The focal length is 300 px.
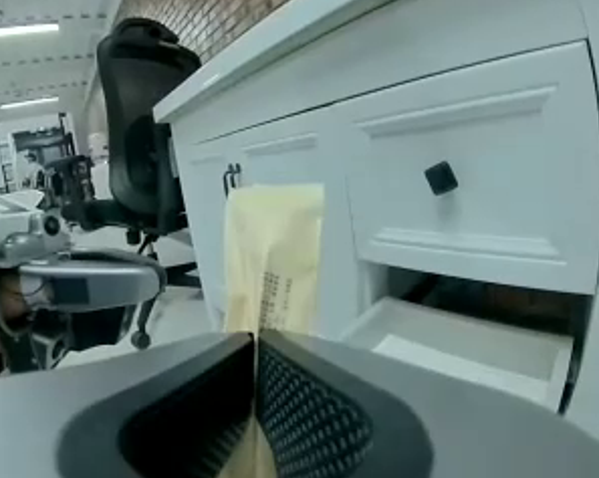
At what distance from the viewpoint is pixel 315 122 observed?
407 millimetres

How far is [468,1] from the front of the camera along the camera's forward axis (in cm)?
20.6

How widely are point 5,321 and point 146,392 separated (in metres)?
0.21

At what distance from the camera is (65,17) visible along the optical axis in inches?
92.53

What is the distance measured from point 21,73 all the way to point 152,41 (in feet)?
13.85

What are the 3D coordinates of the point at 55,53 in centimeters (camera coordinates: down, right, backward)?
(-249.0, -337.4, -289.2)

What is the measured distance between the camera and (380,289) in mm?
473

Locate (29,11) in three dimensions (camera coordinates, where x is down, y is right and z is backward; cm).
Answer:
(-245.9, -299.6, -197.9)

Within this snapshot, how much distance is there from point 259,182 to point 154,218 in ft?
2.09

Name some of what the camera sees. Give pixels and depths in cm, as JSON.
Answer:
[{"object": "packet", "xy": [271, 251], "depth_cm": 12.8}]

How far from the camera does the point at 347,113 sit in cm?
36.1

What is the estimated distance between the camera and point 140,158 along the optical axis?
3.081 ft

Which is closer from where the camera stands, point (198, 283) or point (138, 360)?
point (138, 360)

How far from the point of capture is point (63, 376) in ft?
0.21

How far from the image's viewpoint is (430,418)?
70mm

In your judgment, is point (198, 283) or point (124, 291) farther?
point (198, 283)

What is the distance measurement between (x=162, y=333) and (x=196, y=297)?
0.27 meters

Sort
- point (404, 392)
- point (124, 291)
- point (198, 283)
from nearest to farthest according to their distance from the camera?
1. point (404, 392)
2. point (124, 291)
3. point (198, 283)
